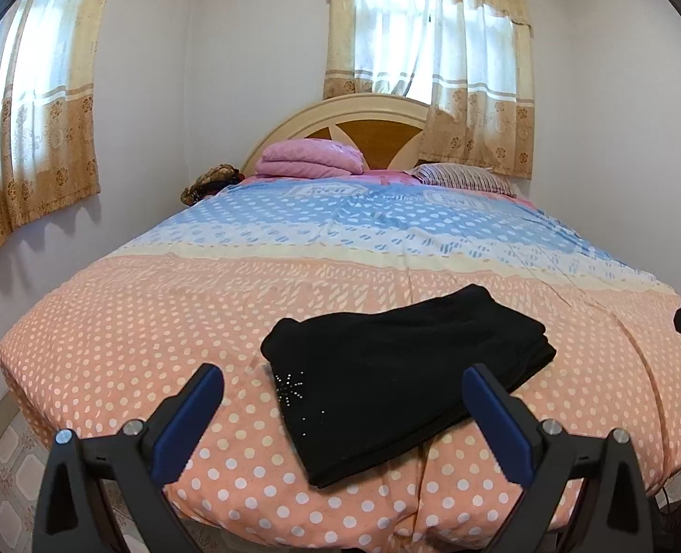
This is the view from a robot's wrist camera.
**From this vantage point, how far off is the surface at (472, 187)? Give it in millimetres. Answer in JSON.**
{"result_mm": 1467}

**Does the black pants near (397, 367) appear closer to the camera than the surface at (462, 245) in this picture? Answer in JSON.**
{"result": true}

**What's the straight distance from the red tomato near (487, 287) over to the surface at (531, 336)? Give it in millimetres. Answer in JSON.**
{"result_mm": null}

